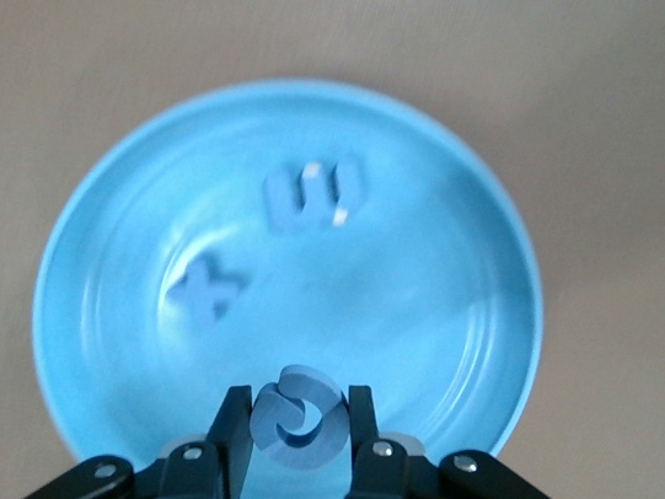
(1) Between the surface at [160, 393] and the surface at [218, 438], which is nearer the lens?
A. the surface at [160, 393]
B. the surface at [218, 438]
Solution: B. the surface at [218, 438]
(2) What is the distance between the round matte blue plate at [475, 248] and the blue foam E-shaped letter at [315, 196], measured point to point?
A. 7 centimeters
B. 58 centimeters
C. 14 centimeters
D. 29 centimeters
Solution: A. 7 centimeters
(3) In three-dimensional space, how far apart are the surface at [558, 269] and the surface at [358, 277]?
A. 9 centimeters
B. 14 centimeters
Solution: A. 9 centimeters
